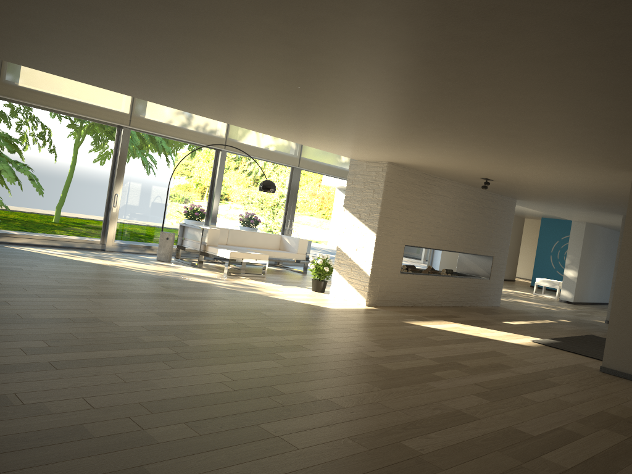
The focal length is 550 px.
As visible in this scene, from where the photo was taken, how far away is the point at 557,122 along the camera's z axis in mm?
3792

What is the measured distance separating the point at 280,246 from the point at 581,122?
24.2 ft

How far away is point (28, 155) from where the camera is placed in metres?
8.18

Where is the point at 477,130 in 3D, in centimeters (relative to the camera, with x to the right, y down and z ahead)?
(131, -81, 446)

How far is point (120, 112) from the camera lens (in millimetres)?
8801

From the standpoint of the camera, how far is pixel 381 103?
4.02 metres

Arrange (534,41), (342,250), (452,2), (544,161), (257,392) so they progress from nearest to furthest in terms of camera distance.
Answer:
(452,2), (534,41), (257,392), (544,161), (342,250)

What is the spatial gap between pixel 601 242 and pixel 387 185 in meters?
8.83

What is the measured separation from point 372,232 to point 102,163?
15.4ft

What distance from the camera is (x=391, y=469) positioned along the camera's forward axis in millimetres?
2390

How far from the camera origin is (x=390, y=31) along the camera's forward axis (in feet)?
8.37

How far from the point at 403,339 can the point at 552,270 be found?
12.9 metres

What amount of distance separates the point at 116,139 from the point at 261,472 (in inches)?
312

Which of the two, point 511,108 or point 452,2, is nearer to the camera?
point 452,2

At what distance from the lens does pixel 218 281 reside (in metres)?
7.51

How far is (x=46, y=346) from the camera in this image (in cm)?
340

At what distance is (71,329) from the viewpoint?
154 inches

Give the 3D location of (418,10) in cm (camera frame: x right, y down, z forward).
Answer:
(42, -91, 227)

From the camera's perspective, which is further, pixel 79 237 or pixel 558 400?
pixel 79 237

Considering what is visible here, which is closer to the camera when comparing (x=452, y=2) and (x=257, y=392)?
(x=452, y=2)

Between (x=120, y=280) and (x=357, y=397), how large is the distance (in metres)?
3.96

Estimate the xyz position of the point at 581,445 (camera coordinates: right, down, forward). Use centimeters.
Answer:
(150, 122, 309)

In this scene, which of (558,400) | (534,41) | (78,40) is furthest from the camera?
(558,400)
